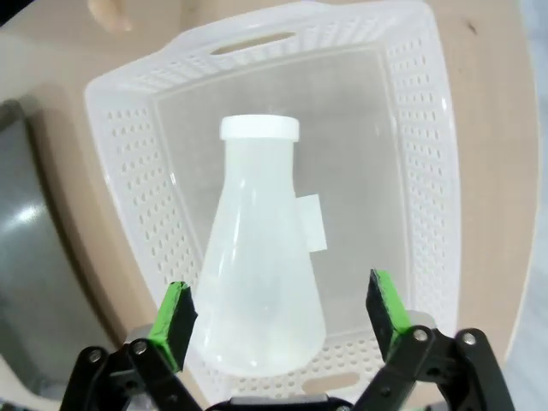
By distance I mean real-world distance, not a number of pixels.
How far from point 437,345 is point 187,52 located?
0.594 ft

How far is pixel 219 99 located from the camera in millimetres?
227

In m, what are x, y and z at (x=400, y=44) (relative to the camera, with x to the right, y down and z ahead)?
(0.085, -0.114, 0.178)

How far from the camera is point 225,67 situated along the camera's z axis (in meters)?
0.205

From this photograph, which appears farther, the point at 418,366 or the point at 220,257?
the point at 220,257

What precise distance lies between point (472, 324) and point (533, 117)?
0.768 feet

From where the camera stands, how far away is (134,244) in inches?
7.29

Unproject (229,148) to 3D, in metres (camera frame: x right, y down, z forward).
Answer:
(-0.029, -0.041, 0.194)

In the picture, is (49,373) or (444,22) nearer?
(444,22)

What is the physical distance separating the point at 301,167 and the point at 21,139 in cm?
27.8

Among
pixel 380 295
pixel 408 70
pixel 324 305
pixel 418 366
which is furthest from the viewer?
pixel 324 305

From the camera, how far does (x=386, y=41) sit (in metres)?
0.195

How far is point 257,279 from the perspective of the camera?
0.620ft

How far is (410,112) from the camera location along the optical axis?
0.200 m

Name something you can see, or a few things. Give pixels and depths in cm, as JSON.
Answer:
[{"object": "white basket", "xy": [411, 128], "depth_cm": 20.6}, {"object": "flask", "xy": [258, 248], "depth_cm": 19.0}]

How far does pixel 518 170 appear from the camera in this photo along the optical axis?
23.4 centimetres

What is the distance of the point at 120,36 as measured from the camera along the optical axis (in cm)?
20.8

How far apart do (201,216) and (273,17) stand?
167 mm
